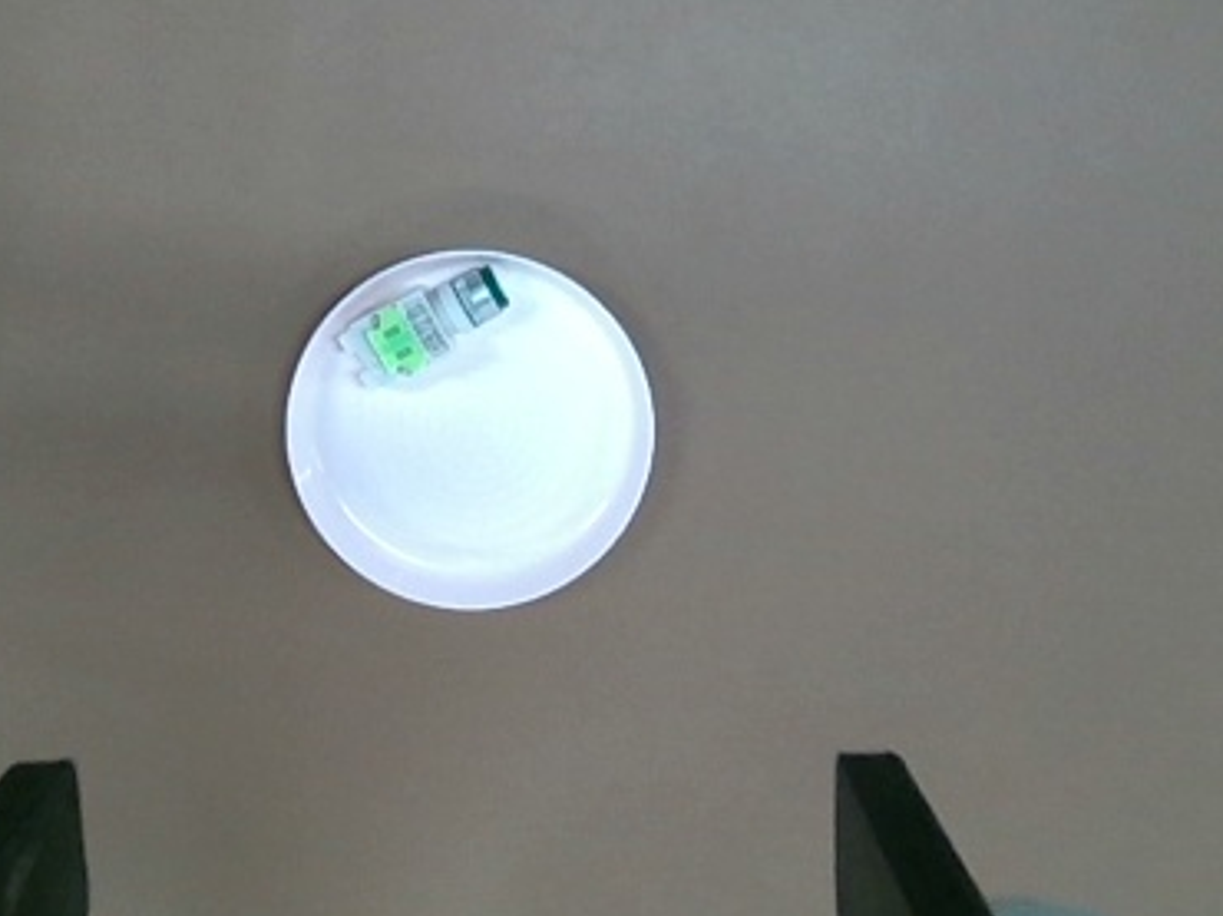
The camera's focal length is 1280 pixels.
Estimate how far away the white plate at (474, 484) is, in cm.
64.5
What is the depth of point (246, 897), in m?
0.693
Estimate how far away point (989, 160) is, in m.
0.646
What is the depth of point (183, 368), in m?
0.653
